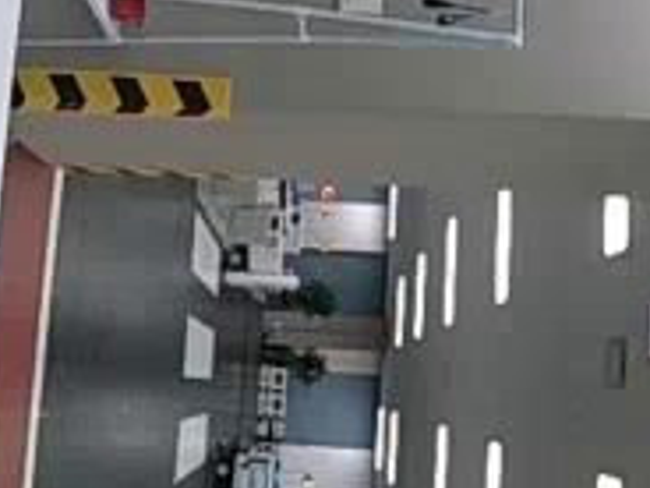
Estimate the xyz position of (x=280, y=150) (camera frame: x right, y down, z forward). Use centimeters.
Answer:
(-15.7, -31.2, 262.4)

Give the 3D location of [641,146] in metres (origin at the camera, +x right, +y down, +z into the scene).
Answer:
(0.957, -0.291, 2.464)

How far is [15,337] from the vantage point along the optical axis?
9.283ft

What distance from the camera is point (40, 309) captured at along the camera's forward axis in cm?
301.7

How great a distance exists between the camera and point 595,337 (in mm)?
4419

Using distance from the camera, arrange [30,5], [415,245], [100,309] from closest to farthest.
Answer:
1. [30,5]
2. [100,309]
3. [415,245]

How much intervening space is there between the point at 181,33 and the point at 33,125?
2.026 feet

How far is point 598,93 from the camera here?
2268 mm

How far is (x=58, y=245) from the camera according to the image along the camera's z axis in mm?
3337

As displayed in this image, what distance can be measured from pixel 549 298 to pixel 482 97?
330.4 centimetres

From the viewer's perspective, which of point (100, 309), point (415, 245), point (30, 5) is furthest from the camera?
point (415, 245)

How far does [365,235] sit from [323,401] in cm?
225.9

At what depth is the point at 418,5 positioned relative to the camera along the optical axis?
2317 mm

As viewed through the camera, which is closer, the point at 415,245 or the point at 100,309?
the point at 100,309

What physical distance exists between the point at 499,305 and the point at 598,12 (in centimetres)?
446.7

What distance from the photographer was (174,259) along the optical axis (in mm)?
5905

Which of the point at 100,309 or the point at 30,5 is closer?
the point at 30,5

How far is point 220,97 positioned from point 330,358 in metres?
8.162

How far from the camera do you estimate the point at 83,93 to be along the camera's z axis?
89.48 inches

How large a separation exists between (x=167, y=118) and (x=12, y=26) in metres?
1.752

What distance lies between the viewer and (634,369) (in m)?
3.888

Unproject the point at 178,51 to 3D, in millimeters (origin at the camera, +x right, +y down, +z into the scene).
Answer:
(-437, -563, 2272)
